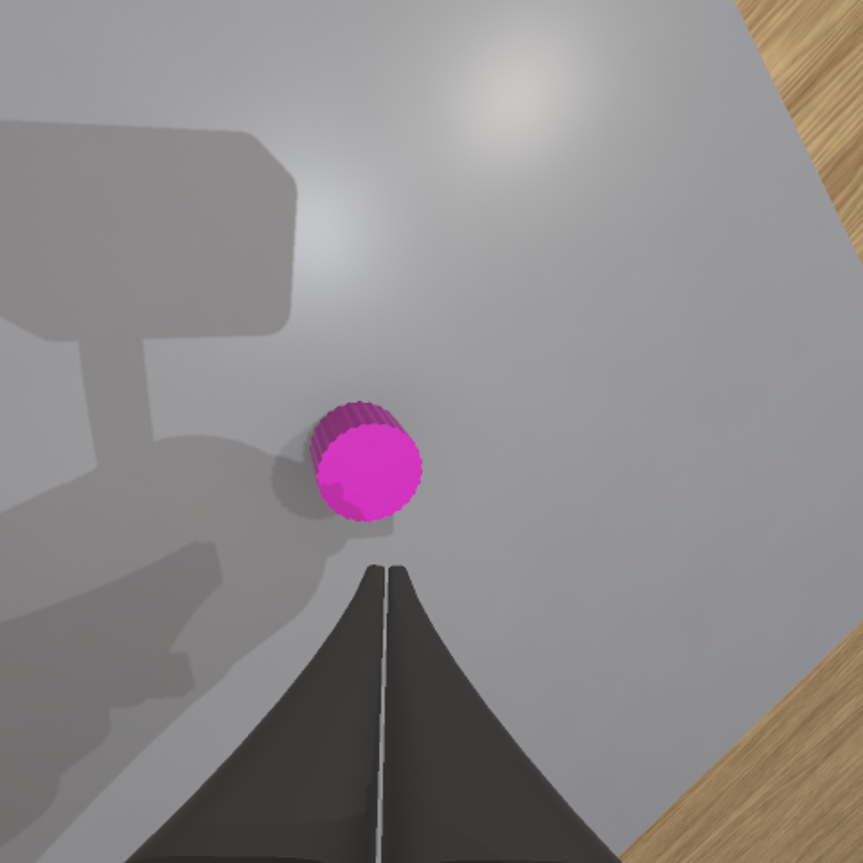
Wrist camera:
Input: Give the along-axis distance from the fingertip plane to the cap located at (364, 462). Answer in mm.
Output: 52 millimeters
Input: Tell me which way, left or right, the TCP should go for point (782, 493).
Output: Right
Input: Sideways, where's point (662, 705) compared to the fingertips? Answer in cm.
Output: Right 14.4 centimeters
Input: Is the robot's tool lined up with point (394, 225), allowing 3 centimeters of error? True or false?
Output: False
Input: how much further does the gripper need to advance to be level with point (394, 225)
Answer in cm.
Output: 8.5 centimeters
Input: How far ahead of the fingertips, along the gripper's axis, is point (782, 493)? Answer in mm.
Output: 121 millimeters
